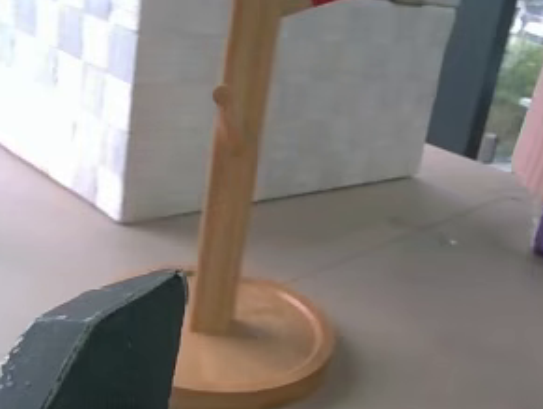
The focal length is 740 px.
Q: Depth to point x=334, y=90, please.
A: Approximately 0.609 meters.
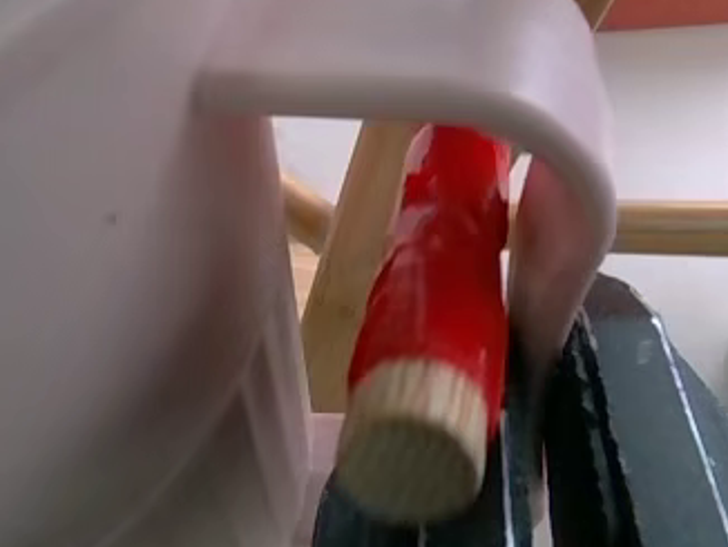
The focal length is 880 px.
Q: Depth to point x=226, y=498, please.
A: Approximately 0.093 meters.
